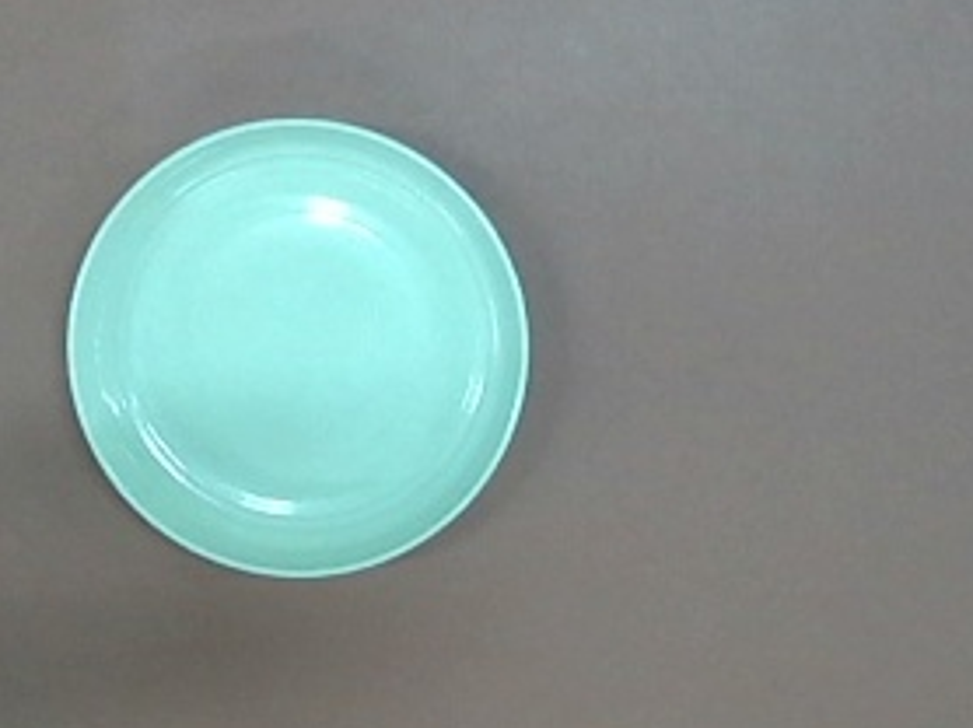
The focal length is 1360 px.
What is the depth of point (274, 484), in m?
0.61
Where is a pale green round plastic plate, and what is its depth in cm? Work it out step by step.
Pixel: (295, 330)
Edge pixels: (71, 348), (526, 348)
Size in the image = 526 - 71 = 455 px
Physical size: about 19.7 cm
Distance from the camera = focal length * physical size / size in the image = 1360 * 19.7 / 455 = 58.9 cm
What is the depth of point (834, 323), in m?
0.60
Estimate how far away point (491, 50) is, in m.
0.59
